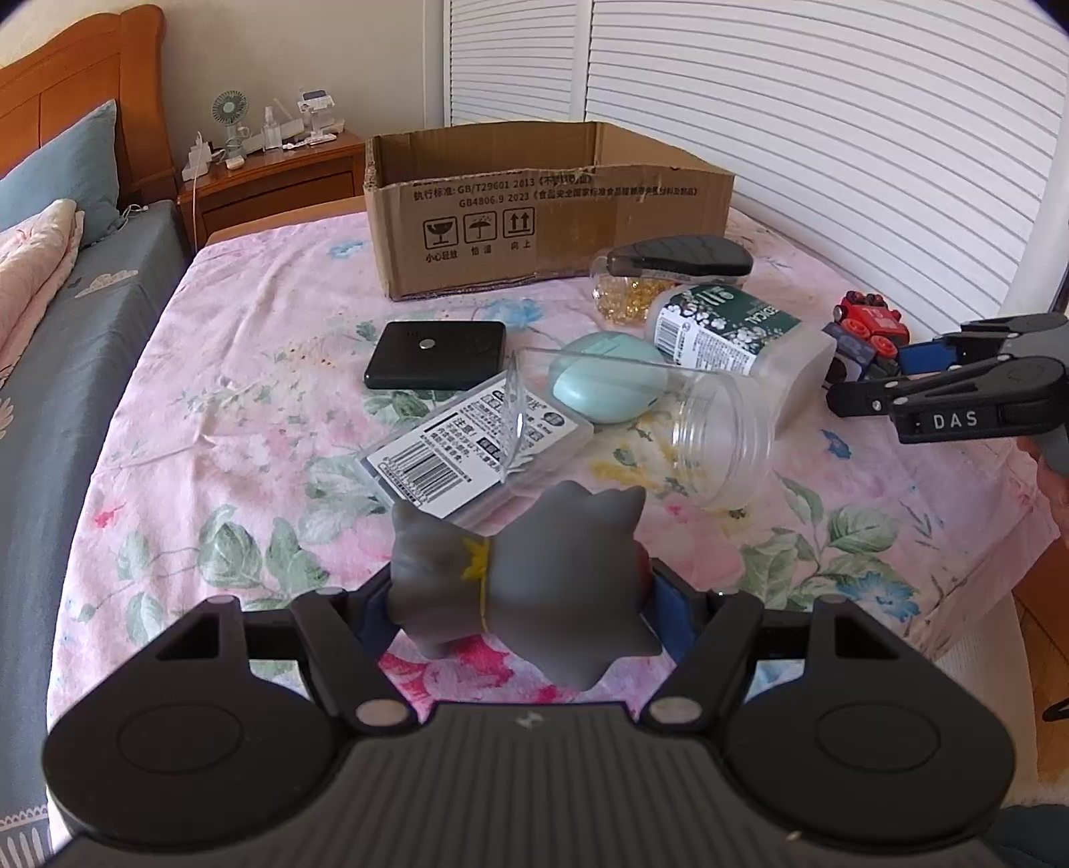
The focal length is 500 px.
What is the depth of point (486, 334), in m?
0.255
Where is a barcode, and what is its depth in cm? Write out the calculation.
Pixel: (421, 468)
Opposite edges: (404, 487), (441, 458)
Size in the image = sqrt((441 - 404)**2 + (487 - 458)**2) = 47 px
Physical size ~ 1.8 cm
Depth = focal length * physical size / size in the image = 500 * 1.8 / 47 = 19.1 cm
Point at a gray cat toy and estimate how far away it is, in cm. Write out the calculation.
Pixel: (558, 585)
Opposite edges: (388, 604), (651, 577)
Size in the image = sqrt((651 - 388)**2 + (604 - 577)**2) = 264 px
Physical size ~ 6.7 cm
Depth = focal length * physical size / size in the image = 500 * 6.7 / 264 = 12.7 cm
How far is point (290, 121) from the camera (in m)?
1.044
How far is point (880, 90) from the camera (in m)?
0.321
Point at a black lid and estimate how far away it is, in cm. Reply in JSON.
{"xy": [681, 254], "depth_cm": 23.4}
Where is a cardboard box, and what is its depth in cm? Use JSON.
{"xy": [473, 206], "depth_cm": 26.6}
